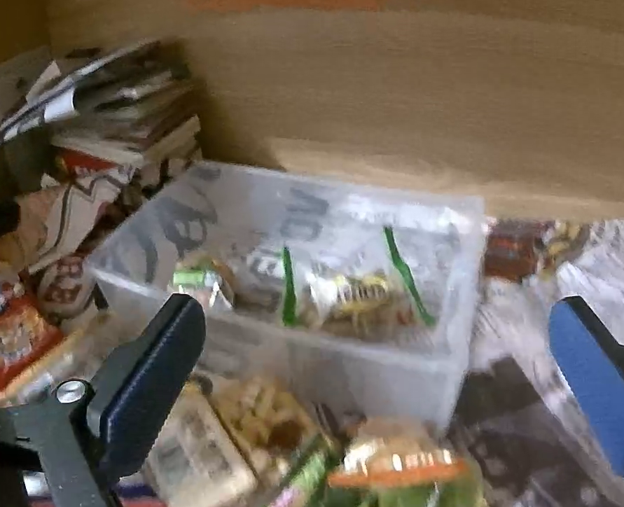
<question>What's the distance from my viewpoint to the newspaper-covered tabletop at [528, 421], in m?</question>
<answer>0.238 m</answer>
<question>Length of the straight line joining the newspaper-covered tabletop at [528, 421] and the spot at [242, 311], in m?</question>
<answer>0.222 m</answer>
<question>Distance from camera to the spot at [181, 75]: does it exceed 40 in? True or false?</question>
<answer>False</answer>
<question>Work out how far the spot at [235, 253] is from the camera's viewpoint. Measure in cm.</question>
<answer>39.7 cm</answer>
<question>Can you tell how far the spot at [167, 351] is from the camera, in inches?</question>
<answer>3.7 in</answer>
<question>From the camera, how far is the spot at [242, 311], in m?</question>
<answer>0.337 m</answer>
